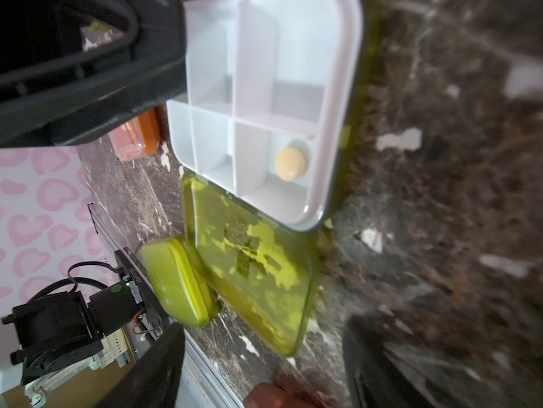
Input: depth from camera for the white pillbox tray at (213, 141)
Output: Approximately 3.9 inches.
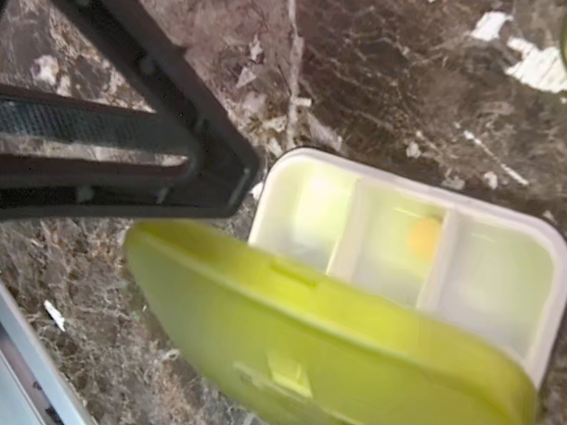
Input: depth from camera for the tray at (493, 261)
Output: Approximately 5.5 inches.
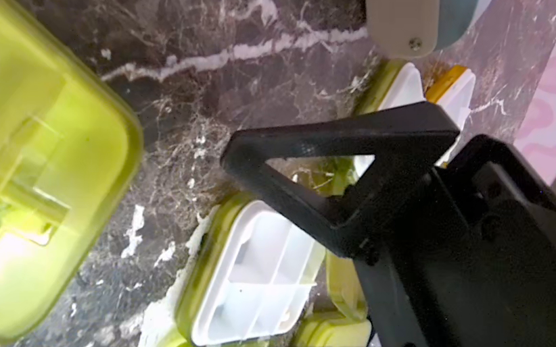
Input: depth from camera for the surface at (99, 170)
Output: Approximately 4.6 inches.
